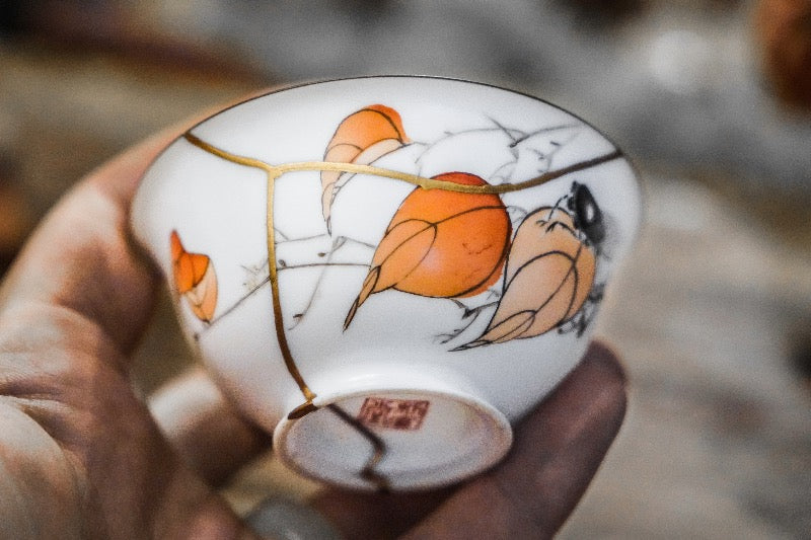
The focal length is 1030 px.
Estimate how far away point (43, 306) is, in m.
0.17
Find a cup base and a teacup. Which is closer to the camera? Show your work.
Cup base: at (395, 439), depth ~ 16.2 cm
Teacup: at (387, 267), depth ~ 13.7 cm
Comparison: 13.7 < 16.2
Closer to the camera: teacup
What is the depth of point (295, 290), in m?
0.14
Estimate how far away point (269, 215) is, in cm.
13.8
